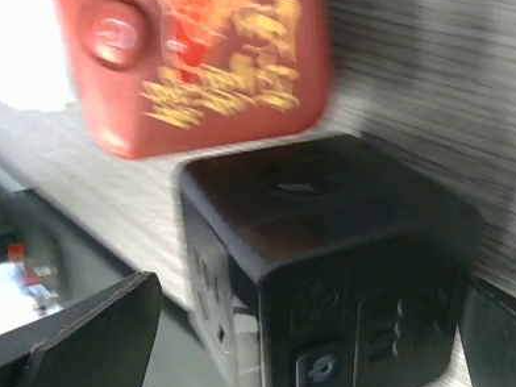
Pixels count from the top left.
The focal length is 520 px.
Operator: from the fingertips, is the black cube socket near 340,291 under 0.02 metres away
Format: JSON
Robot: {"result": false}
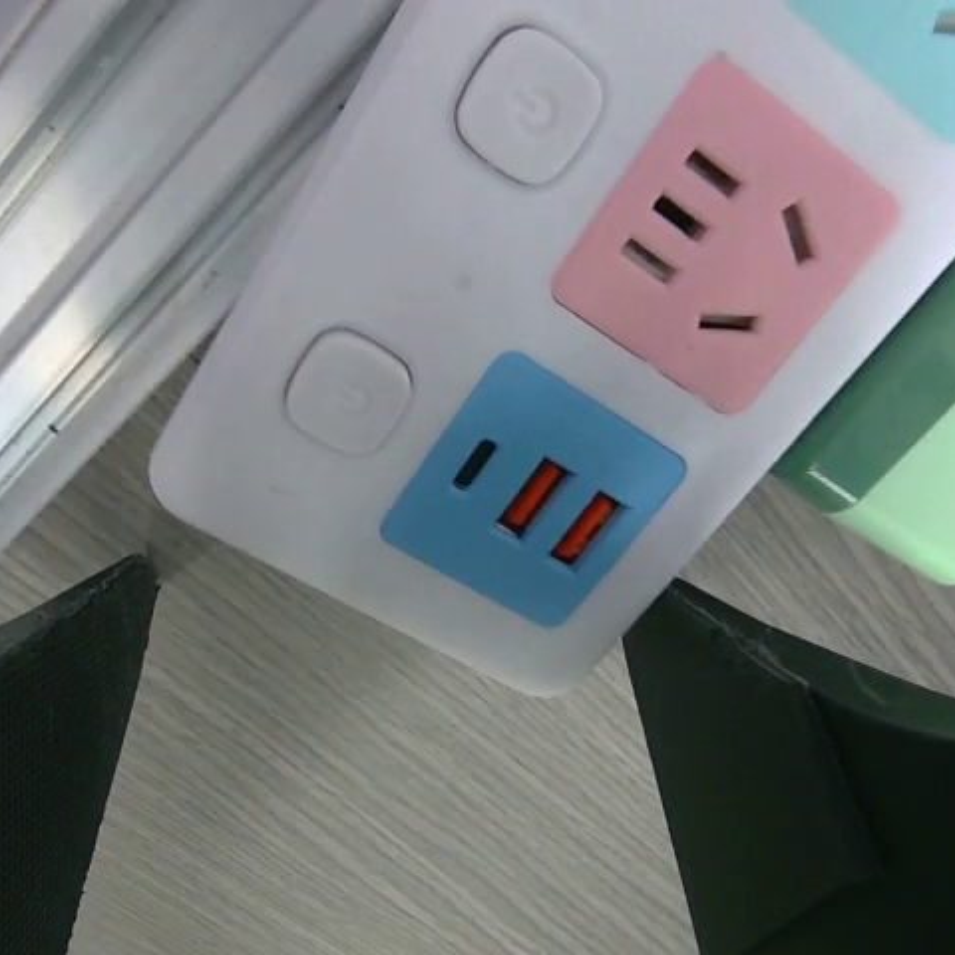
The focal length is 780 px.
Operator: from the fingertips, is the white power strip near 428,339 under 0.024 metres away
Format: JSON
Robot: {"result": false}
